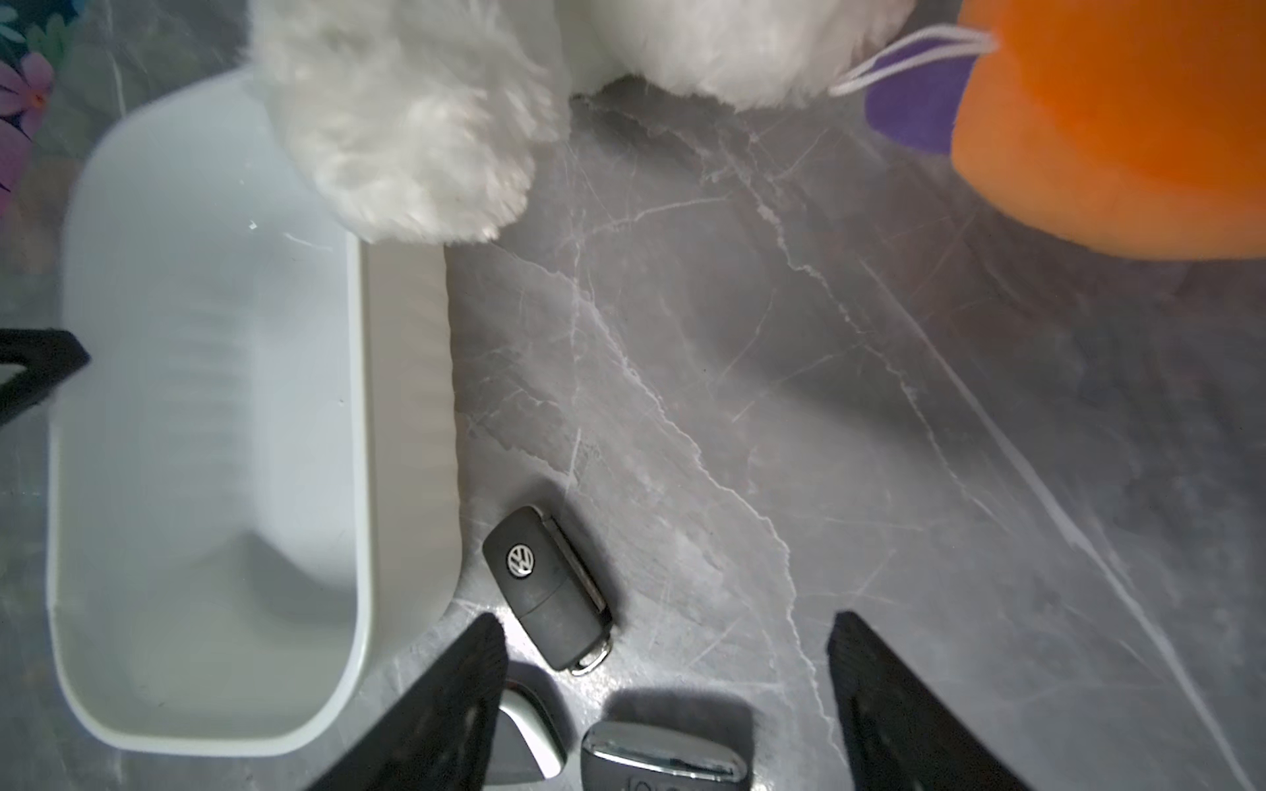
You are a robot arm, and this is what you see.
Tell me if the black car key @ (547, 586) is wider than 0.02m. Answer yes or no.
Yes

the depth at the black car key @ (547, 586)? (Unit: m)
0.186m

How long is the black car key @ (547, 586) at its longest point? (Unit: m)
0.073m

How far from the camera would you say the orange plush toy is? (Unit: m)
0.108m

What's the as-the-crow-flies distance from the black car key @ (547, 586) to the orange plush toy @ (1101, 103)? (Unit: m)
0.223m

